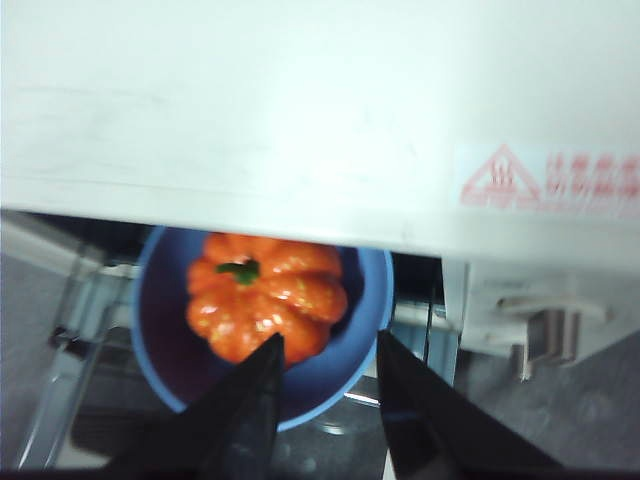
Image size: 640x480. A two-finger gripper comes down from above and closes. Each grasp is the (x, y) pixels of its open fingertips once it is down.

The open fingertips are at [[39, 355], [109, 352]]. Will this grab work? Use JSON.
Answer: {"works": true}

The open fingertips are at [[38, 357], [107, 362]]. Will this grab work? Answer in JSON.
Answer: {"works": true}

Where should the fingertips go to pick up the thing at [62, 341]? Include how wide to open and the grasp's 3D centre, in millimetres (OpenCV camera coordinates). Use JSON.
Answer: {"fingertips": [[44, 362], [99, 364]], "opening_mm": 54, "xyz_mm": [-211, 103, 373]}

